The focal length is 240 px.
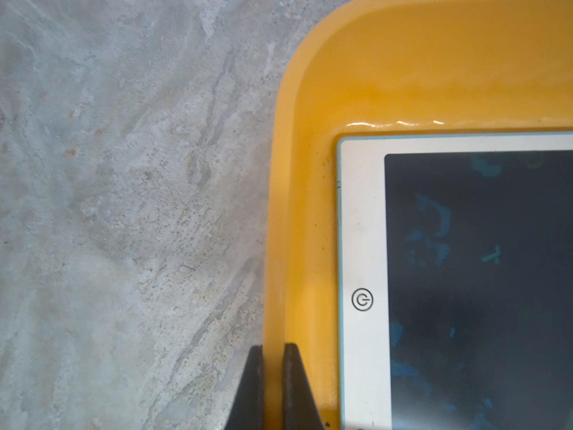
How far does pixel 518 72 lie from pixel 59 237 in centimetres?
29.5

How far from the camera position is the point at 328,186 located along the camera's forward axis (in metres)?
0.154

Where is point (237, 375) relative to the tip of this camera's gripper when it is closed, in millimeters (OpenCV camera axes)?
(-27, 46, 59)

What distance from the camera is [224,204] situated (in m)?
0.165

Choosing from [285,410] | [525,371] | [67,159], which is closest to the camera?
[285,410]

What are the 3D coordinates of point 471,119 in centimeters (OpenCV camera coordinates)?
(10.9, -5.3, 15.0)

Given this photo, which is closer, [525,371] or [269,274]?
[269,274]

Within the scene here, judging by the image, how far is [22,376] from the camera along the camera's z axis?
15.5 cm

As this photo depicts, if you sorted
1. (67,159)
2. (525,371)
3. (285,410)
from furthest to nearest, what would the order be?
(67,159), (525,371), (285,410)

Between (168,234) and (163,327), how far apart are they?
0.192ft

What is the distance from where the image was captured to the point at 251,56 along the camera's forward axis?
17.5 centimetres

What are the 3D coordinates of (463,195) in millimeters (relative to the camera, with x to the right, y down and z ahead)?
(101, -10, 144)

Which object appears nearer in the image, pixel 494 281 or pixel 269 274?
pixel 269 274

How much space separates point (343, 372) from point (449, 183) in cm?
11.9

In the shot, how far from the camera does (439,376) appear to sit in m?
0.138

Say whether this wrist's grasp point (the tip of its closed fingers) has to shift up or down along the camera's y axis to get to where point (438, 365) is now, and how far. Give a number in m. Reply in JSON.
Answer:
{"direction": "down", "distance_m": 0.027}

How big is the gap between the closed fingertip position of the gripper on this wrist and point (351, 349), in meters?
0.067

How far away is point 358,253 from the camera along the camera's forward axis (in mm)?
146

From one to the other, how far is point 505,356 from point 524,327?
18mm

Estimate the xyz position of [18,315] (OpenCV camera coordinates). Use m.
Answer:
(-0.191, 0.067, 0.159)

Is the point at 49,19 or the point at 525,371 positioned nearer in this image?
the point at 525,371

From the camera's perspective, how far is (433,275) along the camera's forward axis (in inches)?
5.56

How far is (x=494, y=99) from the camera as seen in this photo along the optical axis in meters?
0.143

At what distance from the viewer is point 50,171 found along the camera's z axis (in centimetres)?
17.0

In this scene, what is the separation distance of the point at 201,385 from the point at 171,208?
0.113 m

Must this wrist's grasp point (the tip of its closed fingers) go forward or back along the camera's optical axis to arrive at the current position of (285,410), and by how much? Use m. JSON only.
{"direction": "back", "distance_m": 0.028}
